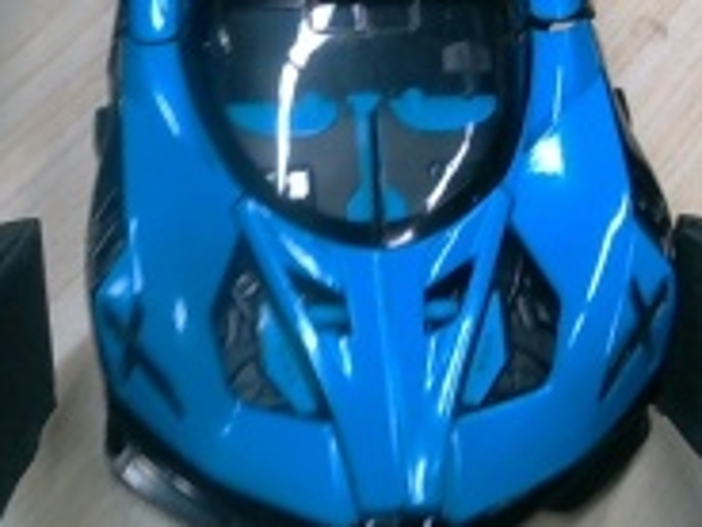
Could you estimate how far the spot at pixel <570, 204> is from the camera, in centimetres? 9.8 centimetres.
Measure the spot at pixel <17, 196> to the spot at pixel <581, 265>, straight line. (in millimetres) 79 millimetres.
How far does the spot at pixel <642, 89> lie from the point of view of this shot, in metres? 0.138 metres.
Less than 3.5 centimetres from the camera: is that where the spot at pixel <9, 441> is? No.
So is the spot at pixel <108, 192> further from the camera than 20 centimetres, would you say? No.
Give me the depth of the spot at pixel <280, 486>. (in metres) 0.089 metres.
